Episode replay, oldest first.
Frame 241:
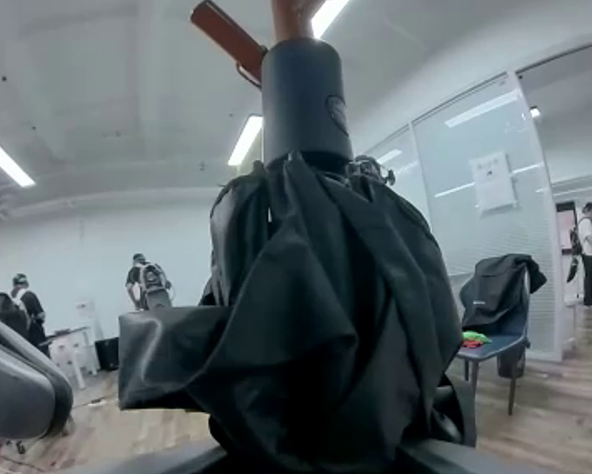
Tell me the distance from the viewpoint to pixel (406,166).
2.78m
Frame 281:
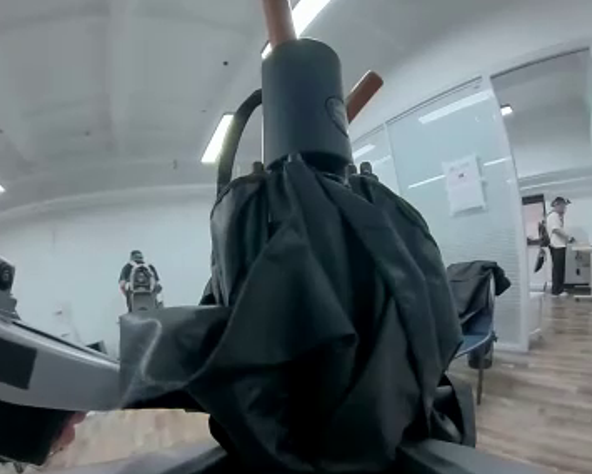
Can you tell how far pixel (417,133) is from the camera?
2.50m
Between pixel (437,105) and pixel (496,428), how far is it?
2.78m
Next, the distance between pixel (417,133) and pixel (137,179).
4.42m
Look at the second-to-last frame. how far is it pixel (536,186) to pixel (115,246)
5.77m
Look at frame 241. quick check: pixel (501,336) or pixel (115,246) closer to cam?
pixel (501,336)
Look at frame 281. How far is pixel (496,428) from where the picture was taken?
0.83m
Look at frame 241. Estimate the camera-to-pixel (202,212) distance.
4.92m
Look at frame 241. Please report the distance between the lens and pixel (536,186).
1.57m
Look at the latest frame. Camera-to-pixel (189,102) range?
3.84m
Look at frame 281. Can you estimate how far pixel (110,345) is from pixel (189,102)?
4.20m
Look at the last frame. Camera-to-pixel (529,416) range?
0.81m
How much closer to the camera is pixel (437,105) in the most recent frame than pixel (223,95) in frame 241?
1.55m
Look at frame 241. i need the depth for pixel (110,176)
4.19m
